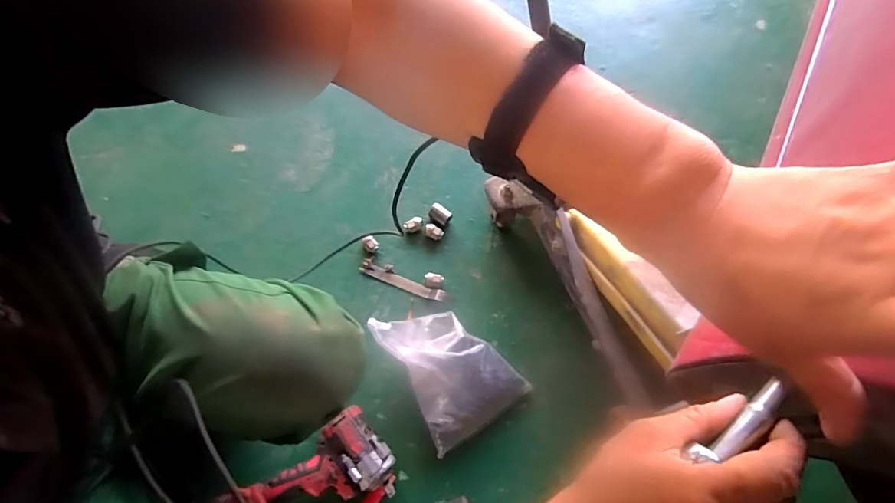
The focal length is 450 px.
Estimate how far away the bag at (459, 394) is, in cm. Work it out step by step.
Edges: (369, 318), (443, 457)
Real span ~ 25.0 cm
Apparent span = sqrt((443 - 369)**2 + (457 - 318)**2) = 157 px
Depth = focal length * real span / apparent span = 450 * 25.0 / 157 = 71.7 cm
